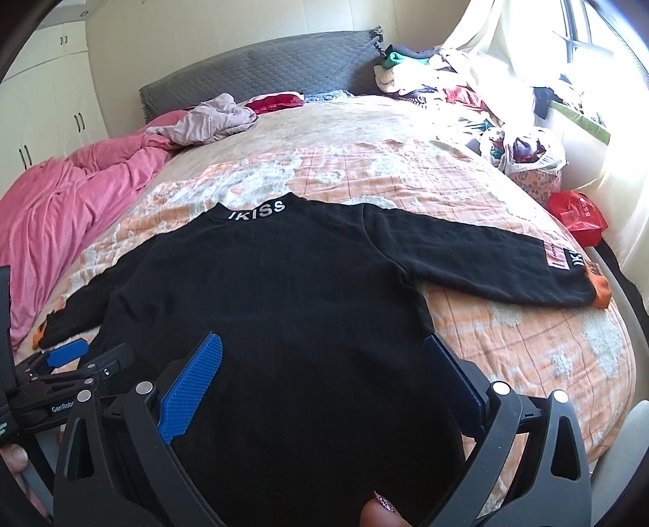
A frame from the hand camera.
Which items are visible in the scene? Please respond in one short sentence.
A black long-sleeved top, a bed with a patterned cover, a grey headboard, pink fabric, piles of clothes, bags, white cupboards and curtains are visible.
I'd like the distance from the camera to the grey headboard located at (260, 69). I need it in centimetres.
148.5 cm
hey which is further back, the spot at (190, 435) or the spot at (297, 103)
the spot at (297, 103)
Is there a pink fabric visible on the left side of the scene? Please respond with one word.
Yes
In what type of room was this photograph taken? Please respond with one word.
Bedroom
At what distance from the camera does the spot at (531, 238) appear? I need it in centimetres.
25.1 cm
